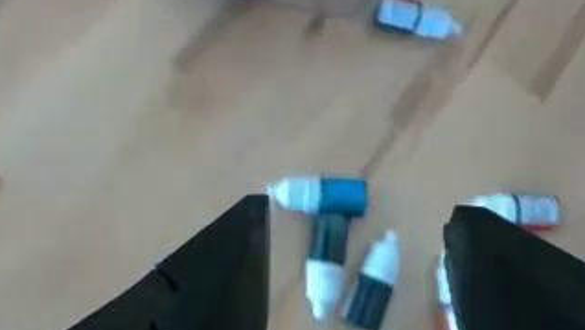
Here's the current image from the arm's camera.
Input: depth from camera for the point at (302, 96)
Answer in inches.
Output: About 12.5 in.
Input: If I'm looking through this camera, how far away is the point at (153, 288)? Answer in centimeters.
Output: About 7.2 cm.
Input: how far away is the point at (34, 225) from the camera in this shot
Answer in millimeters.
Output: About 292 mm.
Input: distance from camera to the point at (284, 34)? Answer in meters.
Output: About 0.325 m.
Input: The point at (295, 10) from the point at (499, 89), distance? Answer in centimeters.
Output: About 12.2 cm.
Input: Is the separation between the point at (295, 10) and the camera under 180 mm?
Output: No.
